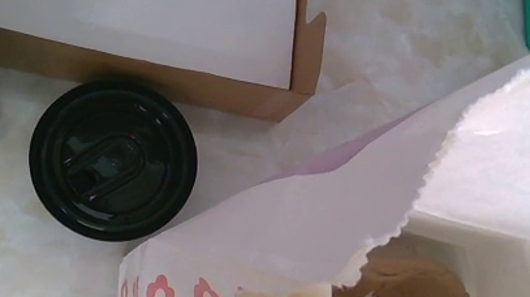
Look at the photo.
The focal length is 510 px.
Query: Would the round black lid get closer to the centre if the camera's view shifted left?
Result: yes
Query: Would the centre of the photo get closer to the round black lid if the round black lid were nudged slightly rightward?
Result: yes
